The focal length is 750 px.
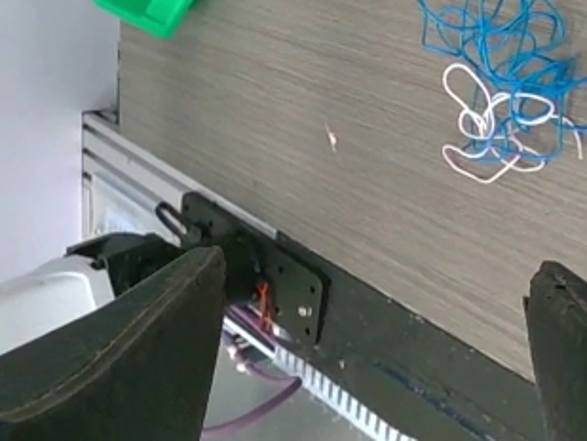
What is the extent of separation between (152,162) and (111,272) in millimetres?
233

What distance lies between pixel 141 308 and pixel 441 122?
39.6 centimetres

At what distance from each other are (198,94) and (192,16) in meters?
0.070

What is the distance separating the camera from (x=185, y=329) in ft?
0.409

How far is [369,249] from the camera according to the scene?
0.563 m

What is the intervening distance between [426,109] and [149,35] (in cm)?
35.0

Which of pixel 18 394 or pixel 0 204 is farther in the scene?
pixel 0 204

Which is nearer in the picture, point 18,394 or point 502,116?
point 18,394

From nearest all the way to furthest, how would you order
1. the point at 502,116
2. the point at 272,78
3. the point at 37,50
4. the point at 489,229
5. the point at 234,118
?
the point at 502,116 → the point at 489,229 → the point at 272,78 → the point at 234,118 → the point at 37,50

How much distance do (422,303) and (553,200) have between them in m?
0.139

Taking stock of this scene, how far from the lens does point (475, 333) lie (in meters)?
0.502

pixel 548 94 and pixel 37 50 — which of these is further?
pixel 37 50

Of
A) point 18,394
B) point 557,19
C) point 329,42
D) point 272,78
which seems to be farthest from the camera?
point 272,78

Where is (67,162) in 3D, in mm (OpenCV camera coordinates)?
(-256, -68, 888)

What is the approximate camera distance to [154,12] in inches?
25.08

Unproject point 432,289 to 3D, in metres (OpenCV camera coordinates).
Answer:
(0.099, 0.049, 0.523)

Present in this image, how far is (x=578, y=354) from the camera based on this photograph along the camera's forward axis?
105 millimetres

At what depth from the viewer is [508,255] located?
46.5cm

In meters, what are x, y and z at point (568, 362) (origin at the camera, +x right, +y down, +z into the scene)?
(0.042, 0.022, 0.111)

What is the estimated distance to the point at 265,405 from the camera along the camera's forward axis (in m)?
0.713

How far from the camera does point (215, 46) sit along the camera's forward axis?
2.143 feet

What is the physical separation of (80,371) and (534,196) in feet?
1.283

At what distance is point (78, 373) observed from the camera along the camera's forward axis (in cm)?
8.9
